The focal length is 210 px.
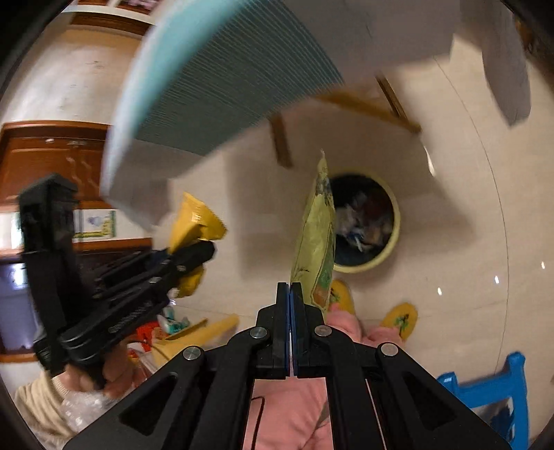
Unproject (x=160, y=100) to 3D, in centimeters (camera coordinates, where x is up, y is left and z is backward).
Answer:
(12.6, 11.6, -13.9)

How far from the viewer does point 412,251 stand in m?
0.592

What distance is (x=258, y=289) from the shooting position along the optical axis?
3.206 feet

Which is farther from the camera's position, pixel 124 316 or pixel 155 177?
pixel 155 177

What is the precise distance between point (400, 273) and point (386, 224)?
20.7cm

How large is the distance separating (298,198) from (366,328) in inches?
22.08

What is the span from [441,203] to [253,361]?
69.2cm

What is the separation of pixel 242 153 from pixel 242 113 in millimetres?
852

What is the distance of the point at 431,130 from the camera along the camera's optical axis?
51.0 cm

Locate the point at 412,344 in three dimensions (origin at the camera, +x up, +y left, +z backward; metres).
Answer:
(-0.380, -0.449, -0.590)

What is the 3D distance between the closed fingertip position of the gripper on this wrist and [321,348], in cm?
5.8

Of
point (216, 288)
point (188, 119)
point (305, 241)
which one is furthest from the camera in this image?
point (216, 288)

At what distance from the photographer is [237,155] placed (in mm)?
994

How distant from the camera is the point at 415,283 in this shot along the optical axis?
0.589 meters

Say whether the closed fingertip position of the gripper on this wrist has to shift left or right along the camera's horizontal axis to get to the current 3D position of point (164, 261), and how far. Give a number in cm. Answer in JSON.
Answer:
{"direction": "left", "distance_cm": 9.4}

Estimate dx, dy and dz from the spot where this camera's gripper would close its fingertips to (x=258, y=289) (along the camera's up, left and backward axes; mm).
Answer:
(-207, 133, -848)

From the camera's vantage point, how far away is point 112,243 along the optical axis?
51.56 inches

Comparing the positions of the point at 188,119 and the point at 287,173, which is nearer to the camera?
the point at 188,119

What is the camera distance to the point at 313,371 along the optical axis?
6.6cm

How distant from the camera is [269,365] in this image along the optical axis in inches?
2.60

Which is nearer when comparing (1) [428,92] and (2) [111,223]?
(1) [428,92]

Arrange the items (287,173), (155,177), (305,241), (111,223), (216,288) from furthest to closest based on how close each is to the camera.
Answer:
(111,223) → (216,288) → (287,173) → (155,177) → (305,241)

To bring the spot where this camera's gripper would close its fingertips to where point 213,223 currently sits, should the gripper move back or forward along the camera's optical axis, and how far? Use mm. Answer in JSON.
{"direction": "forward", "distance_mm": 35}

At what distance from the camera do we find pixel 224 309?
114.2 cm

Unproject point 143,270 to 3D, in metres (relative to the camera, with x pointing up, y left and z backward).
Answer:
(-0.030, 0.132, -0.163)

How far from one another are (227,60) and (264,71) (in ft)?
0.106

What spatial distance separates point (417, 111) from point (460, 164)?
227 mm
